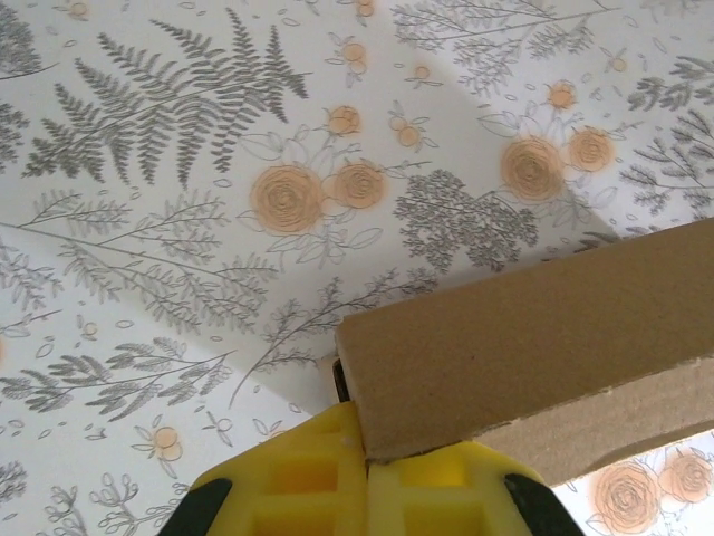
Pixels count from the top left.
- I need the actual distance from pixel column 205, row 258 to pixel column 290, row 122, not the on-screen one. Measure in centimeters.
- around 9.1 centimeters
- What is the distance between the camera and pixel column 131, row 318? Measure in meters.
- around 0.224 meters
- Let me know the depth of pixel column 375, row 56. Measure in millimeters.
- around 260 millimeters
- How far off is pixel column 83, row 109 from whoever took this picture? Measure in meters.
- around 0.236 meters
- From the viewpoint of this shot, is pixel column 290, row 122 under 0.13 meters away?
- no
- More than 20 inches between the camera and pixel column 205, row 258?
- no
